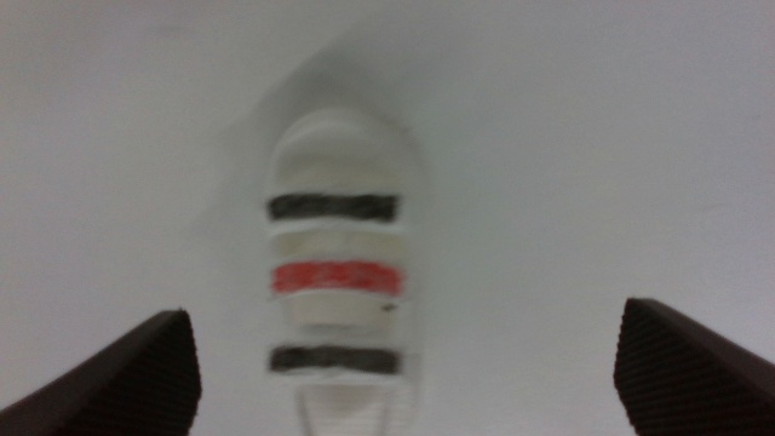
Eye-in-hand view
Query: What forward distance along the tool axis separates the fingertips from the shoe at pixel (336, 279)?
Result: ~1.8 in.
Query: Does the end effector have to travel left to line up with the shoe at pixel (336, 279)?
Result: Yes.
